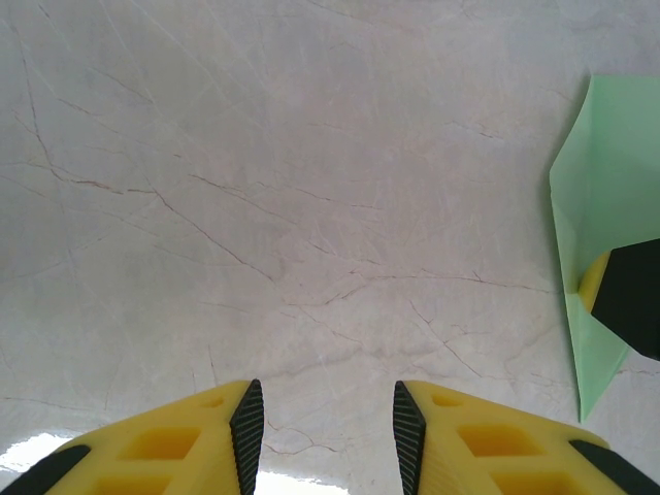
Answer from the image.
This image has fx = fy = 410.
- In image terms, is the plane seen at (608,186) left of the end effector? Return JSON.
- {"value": false}
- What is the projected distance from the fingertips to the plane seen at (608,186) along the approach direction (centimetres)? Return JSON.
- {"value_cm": 18.1}
